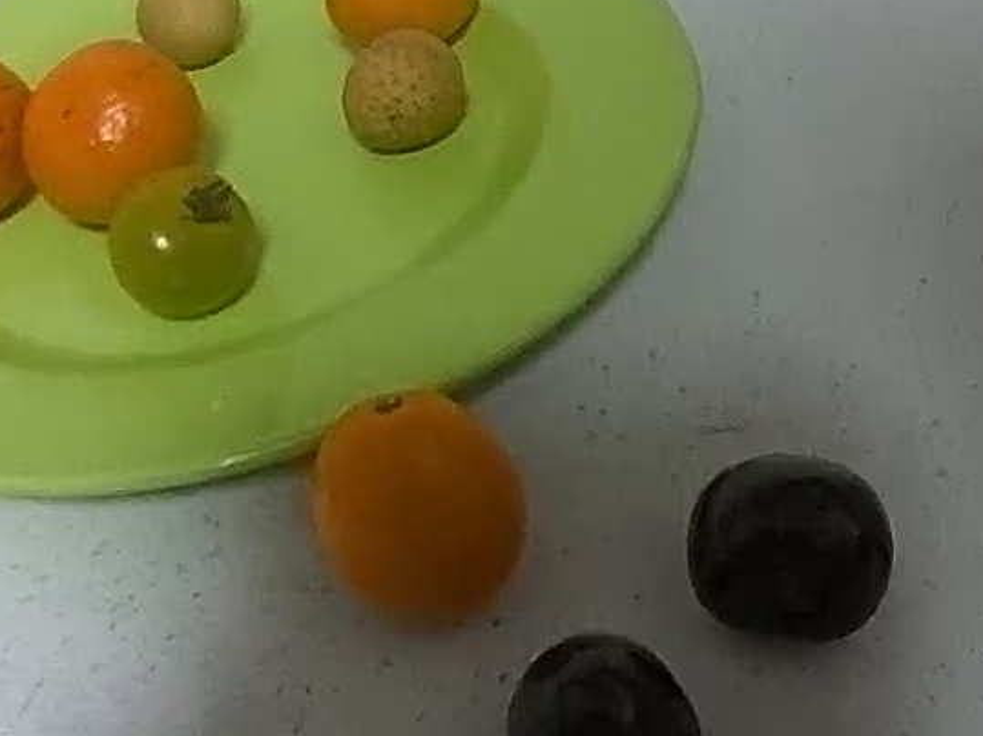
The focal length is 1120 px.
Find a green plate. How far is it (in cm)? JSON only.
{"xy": [604, 199], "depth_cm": 20.5}
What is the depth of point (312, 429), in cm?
17.5
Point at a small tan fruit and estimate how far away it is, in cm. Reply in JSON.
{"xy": [190, 11], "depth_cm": 25.5}
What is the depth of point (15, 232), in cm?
23.3
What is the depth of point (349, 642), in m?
0.172
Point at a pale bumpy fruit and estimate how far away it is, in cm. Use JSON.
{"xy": [403, 93], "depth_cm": 22.3}
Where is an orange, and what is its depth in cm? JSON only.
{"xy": [422, 503], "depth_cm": 15.4}
